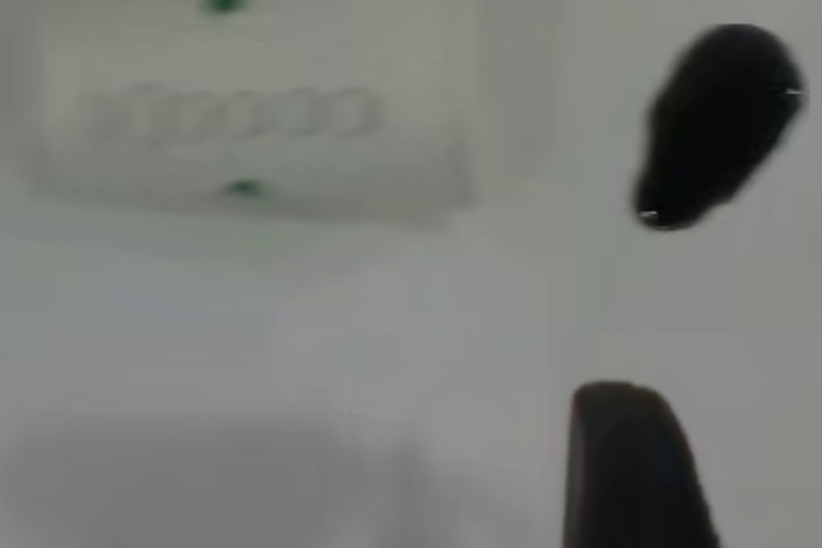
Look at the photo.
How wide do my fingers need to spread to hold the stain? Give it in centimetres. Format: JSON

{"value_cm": 3.8}

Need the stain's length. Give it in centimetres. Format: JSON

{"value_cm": 7.5}

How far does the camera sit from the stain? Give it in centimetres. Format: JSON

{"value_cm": 46.0}

